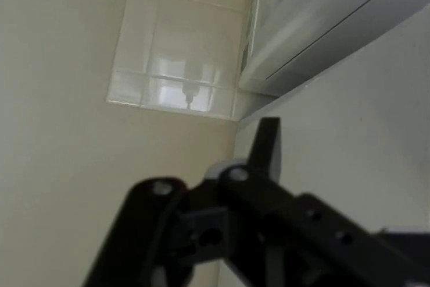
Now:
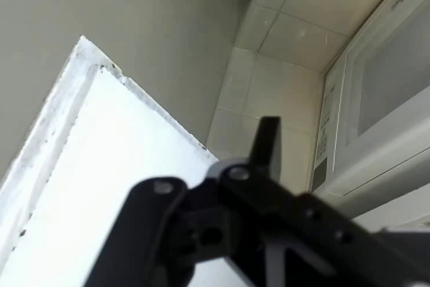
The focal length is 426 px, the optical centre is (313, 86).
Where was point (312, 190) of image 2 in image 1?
[241, 73]
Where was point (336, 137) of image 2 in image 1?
[258, 17]
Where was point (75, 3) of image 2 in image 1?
out of view
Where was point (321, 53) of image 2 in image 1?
out of view
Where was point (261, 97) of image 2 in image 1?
out of view
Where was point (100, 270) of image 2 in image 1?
on the gripper
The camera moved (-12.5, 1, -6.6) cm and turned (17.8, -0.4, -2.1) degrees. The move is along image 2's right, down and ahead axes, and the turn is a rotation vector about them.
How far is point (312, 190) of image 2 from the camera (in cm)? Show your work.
Same point in image 1: (241, 73)
Lens distortion: small
Corrected for the turn = (241, 73) rotated by (-17.8, 0.4, 2.1) degrees = (239, 206)
Parallax in x = 239 − 312 = -73 px
Pixels from centre = 239 − 313 = -74 px
Depth = (focal length × move right − pixels from centre × move ahead) ÷ parallax = (426 × (-12.5) − (-74) × (-6.6)) ÷ (-73) = (-5325 − 488.4) ÷ (-73) = -5813.4 ÷ (-73) = 79.6 cm
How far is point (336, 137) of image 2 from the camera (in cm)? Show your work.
Same point in image 1: (258, 17)
Lens distortion: small
Corrected for the turn = (258, 17) rotated by (-17.8, 0.4, 2.1) degrees = (261, 148)
Parallax in x = 261 − 336 = -75 px
Pixels from centre = 261 − 313 = -52 px
Depth = (focal length × move right − pixels from centre × move ahead) ÷ parallax = (426 × (-12.5) − (-52) × (-6.6)) ÷ (-75) = (-5325 − 343.2) ÷ (-75) = -5668.2 ÷ (-75) = 75.6 cm
